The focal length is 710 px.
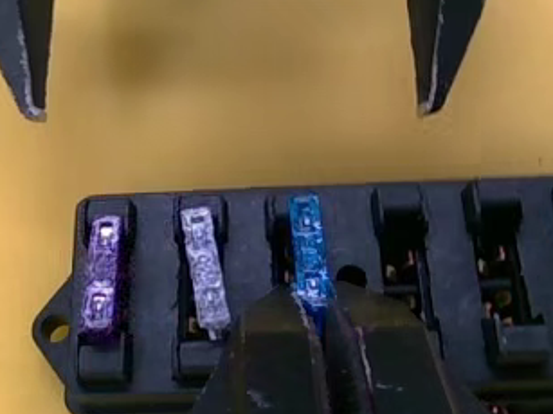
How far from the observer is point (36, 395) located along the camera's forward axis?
0.127 meters

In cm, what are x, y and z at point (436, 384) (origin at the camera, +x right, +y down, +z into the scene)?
(1.6, 1.8, 7.0)

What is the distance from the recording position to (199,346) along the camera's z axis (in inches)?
4.08

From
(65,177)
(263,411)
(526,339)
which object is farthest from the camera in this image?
(65,177)

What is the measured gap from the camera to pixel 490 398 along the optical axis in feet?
0.355

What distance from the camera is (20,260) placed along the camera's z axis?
139mm

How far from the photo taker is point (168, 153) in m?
0.151

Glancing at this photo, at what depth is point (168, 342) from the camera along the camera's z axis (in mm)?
107

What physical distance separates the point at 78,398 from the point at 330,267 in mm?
43

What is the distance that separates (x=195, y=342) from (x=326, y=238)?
2.7 centimetres

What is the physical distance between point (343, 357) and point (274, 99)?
0.088 m

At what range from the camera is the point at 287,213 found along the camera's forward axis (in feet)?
0.371

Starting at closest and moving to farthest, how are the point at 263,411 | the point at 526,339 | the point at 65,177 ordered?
the point at 263,411, the point at 526,339, the point at 65,177

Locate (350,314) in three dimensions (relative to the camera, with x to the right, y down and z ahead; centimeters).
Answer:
(0.9, 1.4, 8.8)

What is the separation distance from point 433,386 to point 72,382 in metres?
0.058

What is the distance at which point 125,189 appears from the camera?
147 millimetres

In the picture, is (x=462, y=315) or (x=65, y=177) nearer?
(x=462, y=315)

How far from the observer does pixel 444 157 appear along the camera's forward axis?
149 mm

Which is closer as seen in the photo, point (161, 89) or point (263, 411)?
point (263, 411)

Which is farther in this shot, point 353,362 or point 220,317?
point 220,317

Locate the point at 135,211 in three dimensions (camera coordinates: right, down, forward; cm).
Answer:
(-2.3, 0.1, 11.7)

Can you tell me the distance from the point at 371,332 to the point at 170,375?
0.038m

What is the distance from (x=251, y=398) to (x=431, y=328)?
48 mm
